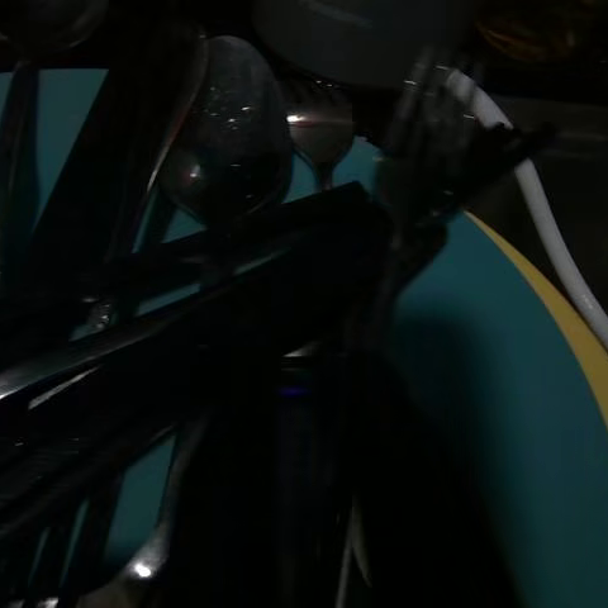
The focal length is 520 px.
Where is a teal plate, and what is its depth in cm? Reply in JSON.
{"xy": [489, 364], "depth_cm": 12.9}
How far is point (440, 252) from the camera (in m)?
0.136
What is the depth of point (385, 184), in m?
0.134
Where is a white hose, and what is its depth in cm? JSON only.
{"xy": [487, 110], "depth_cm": 25.6}
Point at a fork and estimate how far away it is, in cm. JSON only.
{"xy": [319, 110], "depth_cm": 16.2}
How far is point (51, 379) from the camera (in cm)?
9.9
